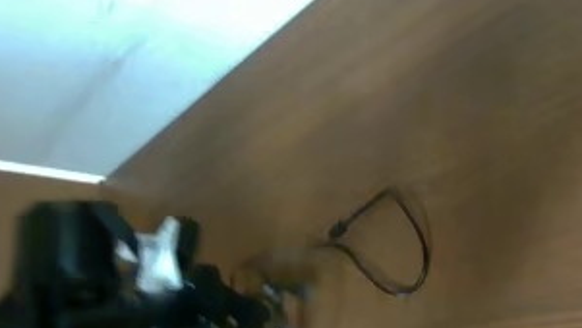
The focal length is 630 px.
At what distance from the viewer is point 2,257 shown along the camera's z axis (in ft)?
3.529

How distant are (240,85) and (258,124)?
0.254 ft

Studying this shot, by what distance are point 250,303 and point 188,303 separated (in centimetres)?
8.0

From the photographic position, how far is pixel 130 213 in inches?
41.91

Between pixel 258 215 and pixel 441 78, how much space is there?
0.971 feet

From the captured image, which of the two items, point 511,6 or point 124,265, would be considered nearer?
point 511,6

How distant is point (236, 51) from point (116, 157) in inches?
15.61

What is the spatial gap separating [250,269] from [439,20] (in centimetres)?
35.2

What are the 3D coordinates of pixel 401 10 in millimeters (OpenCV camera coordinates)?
(103, -143, 580)

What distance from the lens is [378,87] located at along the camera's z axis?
0.587 metres

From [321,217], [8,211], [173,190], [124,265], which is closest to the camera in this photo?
[124,265]

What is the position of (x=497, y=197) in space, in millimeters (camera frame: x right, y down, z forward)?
(152, 25, 446)

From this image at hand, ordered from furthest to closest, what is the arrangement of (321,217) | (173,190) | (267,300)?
(173,190) > (267,300) > (321,217)

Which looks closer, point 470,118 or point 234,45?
point 470,118

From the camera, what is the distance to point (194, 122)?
918 mm

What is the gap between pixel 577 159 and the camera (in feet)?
1.300

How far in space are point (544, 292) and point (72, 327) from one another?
1.082 ft

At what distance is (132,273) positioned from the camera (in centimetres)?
52.3

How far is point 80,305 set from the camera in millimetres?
476

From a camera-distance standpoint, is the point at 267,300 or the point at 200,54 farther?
the point at 200,54

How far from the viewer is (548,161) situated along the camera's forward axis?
41.5 cm

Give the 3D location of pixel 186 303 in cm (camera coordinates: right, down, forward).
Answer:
(-8.4, 11.6, 53.1)

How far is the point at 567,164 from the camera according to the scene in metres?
0.401
